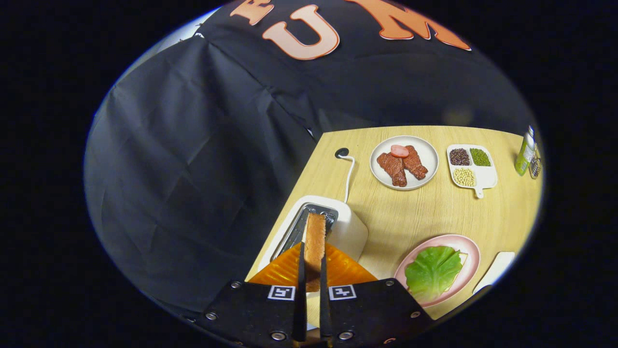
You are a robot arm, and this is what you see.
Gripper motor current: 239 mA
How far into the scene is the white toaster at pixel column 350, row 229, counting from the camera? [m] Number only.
0.237
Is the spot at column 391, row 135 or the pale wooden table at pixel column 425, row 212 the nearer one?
pale wooden table at pixel column 425, row 212
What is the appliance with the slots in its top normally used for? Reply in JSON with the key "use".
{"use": "toasting bread"}
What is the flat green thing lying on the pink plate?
It looks like a green lettuce leaf.
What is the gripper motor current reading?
The gripper motor current is 239 mA.
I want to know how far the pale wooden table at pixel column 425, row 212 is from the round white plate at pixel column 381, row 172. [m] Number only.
0.189
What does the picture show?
A gripper holds a slice of bread at a toaster on a wooden table, with plates of food nearby and dark fabric behind.
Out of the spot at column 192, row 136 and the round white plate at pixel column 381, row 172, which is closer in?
round white plate at pixel column 381, row 172
